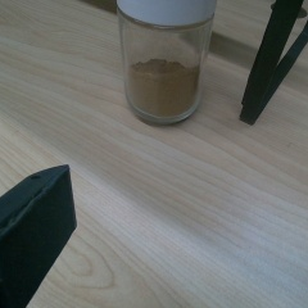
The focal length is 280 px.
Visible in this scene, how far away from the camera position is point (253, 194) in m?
0.163

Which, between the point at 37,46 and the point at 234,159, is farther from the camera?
the point at 37,46

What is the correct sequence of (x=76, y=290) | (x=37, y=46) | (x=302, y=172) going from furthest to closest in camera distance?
(x=37, y=46), (x=302, y=172), (x=76, y=290)

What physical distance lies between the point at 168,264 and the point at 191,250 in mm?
14

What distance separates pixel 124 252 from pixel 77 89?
0.142m

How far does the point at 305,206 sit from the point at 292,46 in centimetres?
20.1

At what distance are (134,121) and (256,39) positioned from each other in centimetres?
18.2

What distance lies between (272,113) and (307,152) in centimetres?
4.3

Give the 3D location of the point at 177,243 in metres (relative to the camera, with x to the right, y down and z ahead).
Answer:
(0.013, 0.046, 0.144)

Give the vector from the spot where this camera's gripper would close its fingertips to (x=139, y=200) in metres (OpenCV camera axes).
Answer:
(-0.027, 0.020, 0.048)

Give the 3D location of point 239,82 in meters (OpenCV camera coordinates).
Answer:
(0.076, -0.063, 0.240)

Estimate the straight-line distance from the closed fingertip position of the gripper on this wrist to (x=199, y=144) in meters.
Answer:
0.079

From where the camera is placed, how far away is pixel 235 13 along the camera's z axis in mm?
332

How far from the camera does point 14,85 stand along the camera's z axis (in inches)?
9.06

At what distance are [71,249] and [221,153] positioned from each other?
0.107 m

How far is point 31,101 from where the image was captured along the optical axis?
0.216 m

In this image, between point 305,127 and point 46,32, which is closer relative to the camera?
point 305,127

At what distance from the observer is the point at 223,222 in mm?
151

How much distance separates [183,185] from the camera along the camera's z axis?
0.545 feet

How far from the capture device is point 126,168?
0.571 ft

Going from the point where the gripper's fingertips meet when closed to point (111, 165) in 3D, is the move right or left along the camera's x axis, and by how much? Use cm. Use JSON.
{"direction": "left", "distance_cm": 4.5}

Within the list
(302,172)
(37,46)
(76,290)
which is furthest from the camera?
(37,46)

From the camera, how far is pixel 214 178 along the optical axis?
170mm

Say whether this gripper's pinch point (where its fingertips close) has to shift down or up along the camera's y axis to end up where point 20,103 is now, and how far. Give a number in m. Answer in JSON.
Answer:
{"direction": "up", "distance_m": 0.044}

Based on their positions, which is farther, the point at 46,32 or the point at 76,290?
the point at 46,32

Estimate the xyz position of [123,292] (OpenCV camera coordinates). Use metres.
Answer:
(-0.014, 0.064, 0.130)

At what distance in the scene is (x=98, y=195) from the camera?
0.162 metres
